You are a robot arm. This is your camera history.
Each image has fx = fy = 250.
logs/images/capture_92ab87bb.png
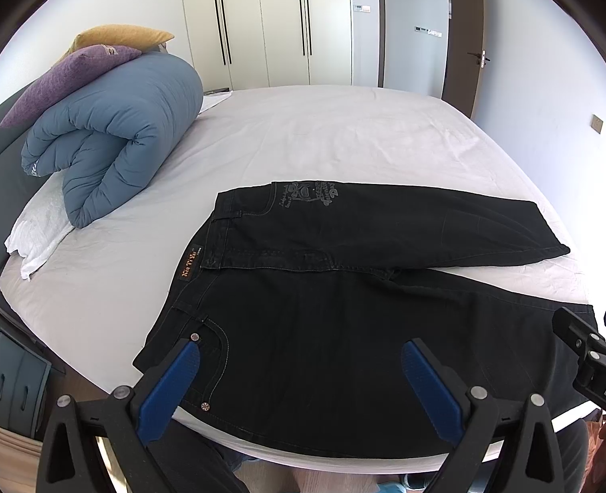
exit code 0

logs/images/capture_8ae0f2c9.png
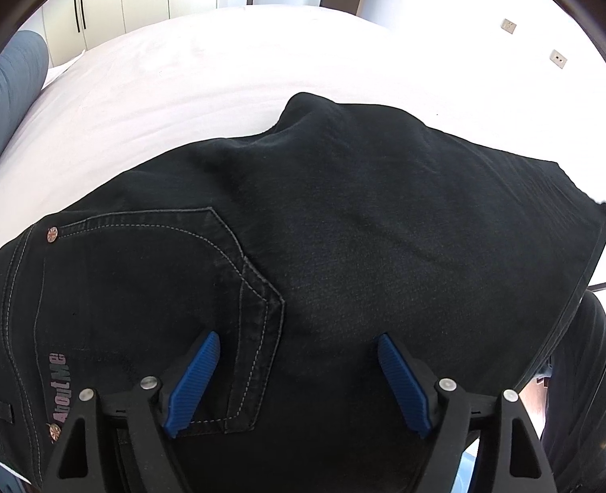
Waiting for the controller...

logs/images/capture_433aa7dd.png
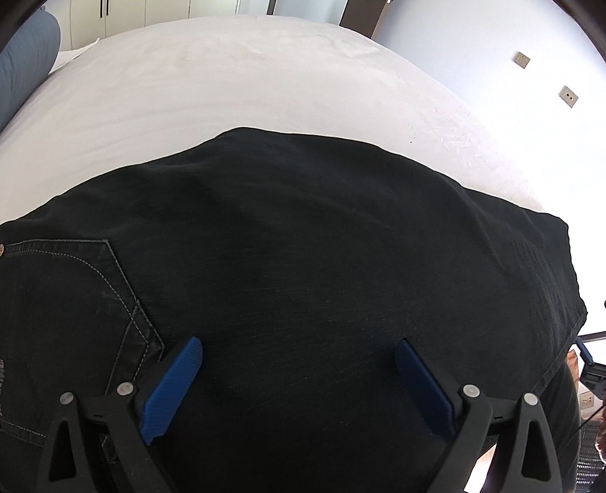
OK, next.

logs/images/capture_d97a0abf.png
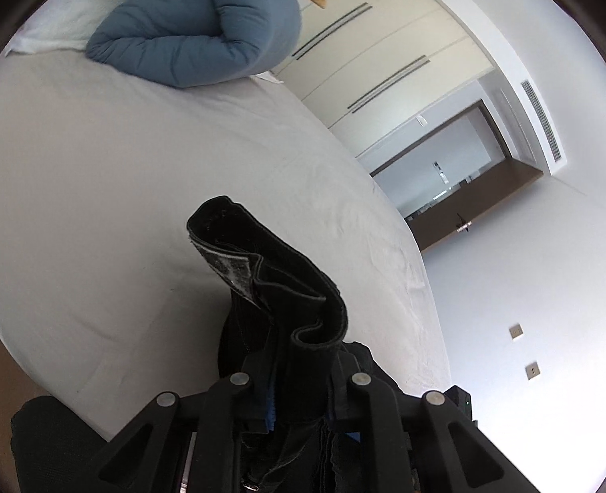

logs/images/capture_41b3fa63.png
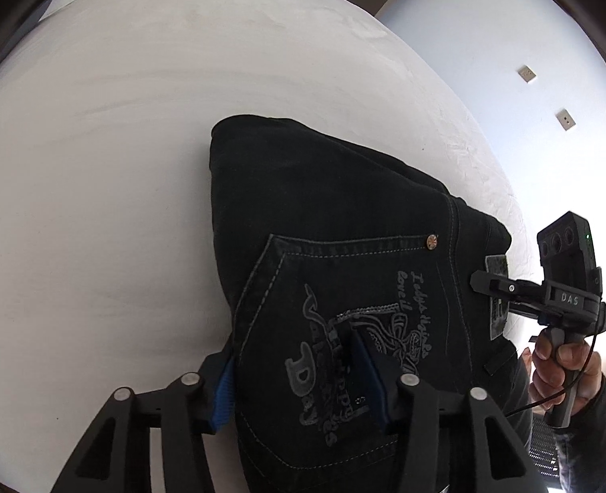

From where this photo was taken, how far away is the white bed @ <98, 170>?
approx. 4.2 in
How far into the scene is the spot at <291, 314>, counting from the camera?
approx. 3.9 in
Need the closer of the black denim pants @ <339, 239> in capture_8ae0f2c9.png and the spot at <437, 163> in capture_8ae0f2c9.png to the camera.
the black denim pants @ <339, 239> in capture_8ae0f2c9.png
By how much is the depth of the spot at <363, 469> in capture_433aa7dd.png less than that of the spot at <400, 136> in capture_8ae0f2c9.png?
4.4 in
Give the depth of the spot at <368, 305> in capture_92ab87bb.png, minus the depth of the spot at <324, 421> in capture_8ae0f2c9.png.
7.9 in
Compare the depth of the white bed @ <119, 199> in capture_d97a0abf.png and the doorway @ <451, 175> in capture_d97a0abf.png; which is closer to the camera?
the white bed
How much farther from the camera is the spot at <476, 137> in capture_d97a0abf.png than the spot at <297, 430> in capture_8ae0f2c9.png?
119.2 in
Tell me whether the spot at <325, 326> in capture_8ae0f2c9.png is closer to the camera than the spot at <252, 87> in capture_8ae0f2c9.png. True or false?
true
